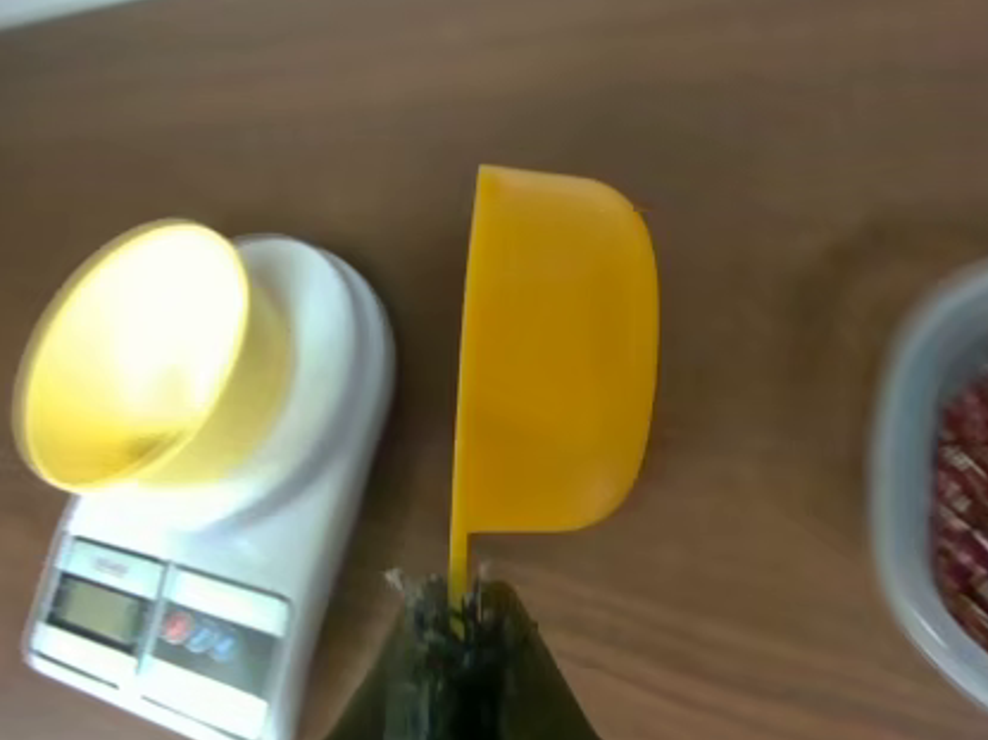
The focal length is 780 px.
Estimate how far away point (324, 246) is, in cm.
42.3
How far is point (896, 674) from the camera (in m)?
0.234
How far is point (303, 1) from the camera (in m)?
0.546
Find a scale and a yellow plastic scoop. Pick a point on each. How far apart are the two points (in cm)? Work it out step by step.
Scale: pixel (191, 569), depth ≈ 33.3 cm
Yellow plastic scoop: pixel (563, 308), depth ≈ 11.2 cm
Offset in the image plane ≈ 17.1 cm
Depth offset = 33.3 − 11.2 = 22.1 cm
Distance = √(offset in the image plane² + depth offset²) = √(17.1² + 22.1²) = 27.9 cm
